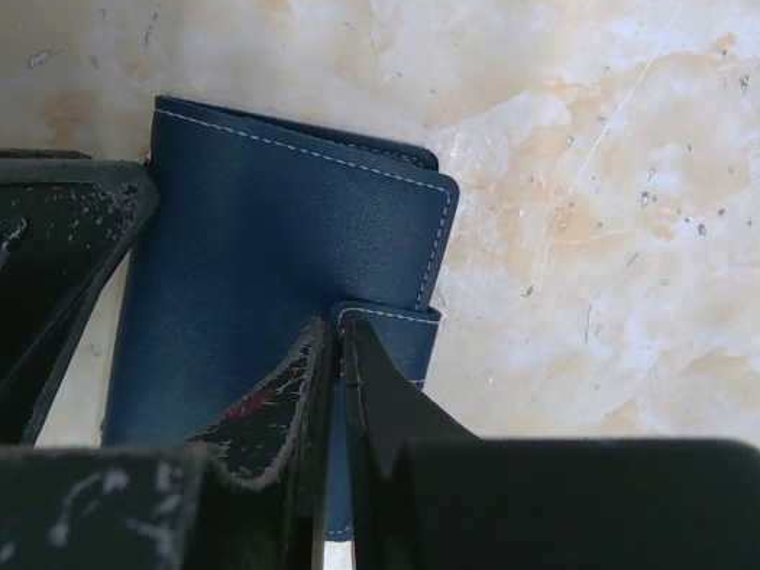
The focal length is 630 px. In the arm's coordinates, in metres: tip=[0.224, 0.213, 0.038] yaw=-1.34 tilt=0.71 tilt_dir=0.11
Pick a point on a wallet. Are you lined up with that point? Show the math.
Wallet: pixel (300, 229)
Going straight down, the gripper lands at: (333, 302)
Gap right in the picture ≈ -0.009 m
Gap up in the picture ≈ 0.023 m
Picture right, in the arm's axes = (cos(yaw), sin(yaw)) = (cos(-1.34), sin(-1.34)) = (0.229, -0.973)
Picture up, in the arm's axes = (-sin(yaw), cos(yaw)) = (0.973, 0.229)
Move = gap right * picture right + gap up * picture up = -0.009 * (0.229, -0.973) + 0.023 * (0.973, 0.229) = (0.020, 0.014) m
Goal = tip + move = (0.224, 0.213) + (0.020, 0.014) = (0.244, 0.227) m
Length of the move = sqrt(0.020^2 + 0.014^2) = 0.024 m
Lined up (within 0.02 m)? 0.024 >= 0.02, so no
